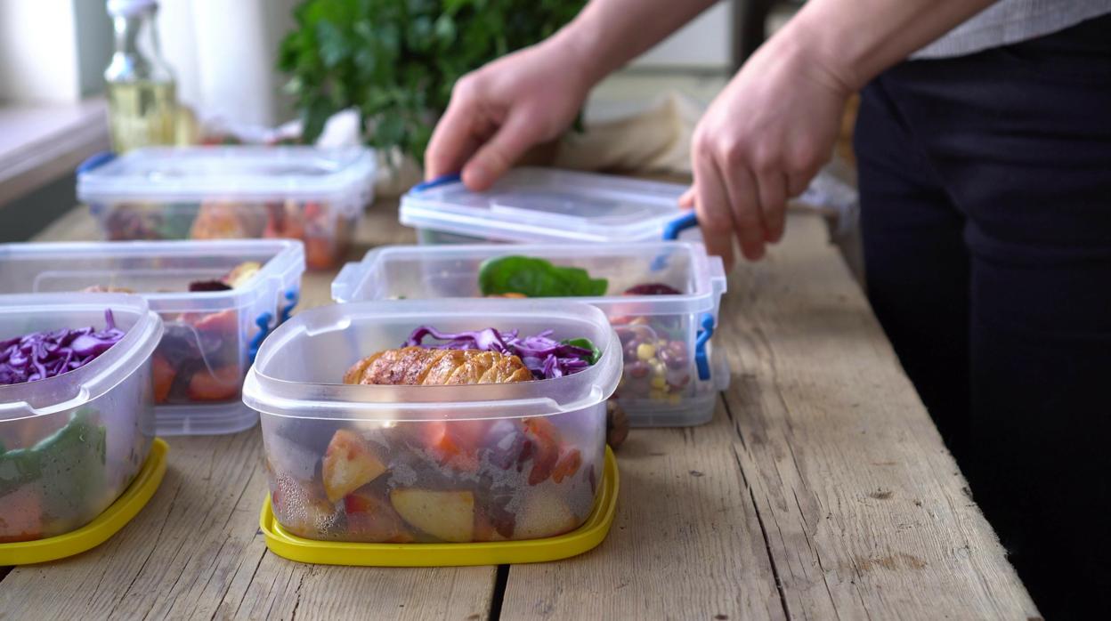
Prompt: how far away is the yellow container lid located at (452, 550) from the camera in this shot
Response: 74.5cm from the camera.

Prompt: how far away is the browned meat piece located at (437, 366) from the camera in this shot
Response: 76.2cm from the camera.

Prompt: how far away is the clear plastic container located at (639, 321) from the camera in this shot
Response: 89.2cm from the camera.

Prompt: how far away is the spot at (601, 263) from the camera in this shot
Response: 100.7cm from the camera.

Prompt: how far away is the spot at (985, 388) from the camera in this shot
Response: 103.5cm from the camera.

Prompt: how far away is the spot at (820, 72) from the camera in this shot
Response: 97.8cm from the camera.

